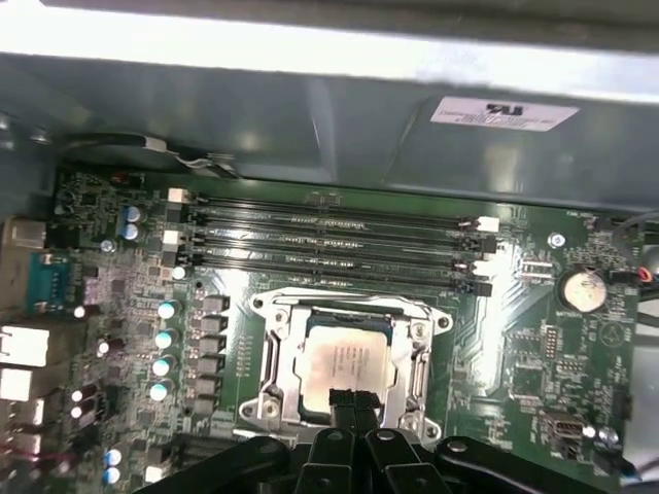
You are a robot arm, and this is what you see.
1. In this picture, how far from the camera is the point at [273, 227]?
Around 8.3 in
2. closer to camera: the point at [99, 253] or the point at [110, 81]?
The point at [110, 81]
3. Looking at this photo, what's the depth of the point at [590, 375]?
Around 8.1 in
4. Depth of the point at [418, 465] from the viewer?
Around 3.8 in
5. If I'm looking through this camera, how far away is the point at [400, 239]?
Around 8.2 in
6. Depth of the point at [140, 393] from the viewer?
Around 8.4 in
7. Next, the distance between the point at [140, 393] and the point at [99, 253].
Around 3.1 in
